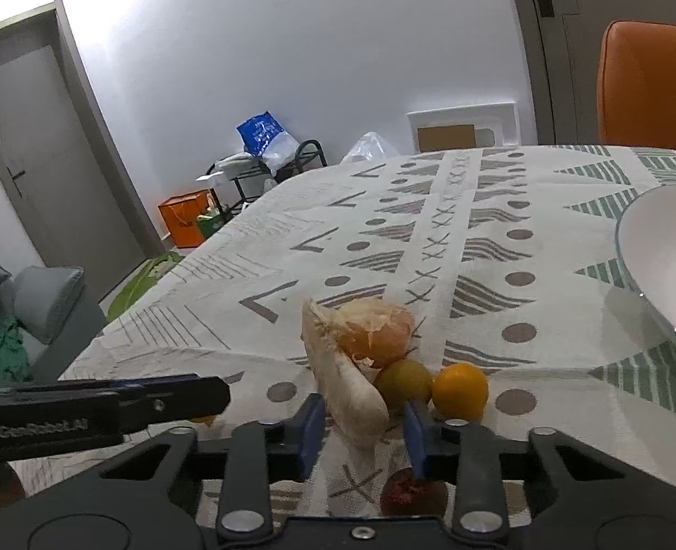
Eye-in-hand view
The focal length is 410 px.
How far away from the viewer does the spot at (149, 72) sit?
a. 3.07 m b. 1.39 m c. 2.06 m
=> c.
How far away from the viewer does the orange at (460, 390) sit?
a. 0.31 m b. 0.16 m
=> b.
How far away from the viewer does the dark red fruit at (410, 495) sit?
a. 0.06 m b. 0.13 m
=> b.
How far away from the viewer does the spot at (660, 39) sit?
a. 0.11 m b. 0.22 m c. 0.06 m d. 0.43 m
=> d.
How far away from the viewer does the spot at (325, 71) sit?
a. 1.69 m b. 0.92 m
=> a.
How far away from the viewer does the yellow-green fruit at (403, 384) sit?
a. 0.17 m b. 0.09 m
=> a.
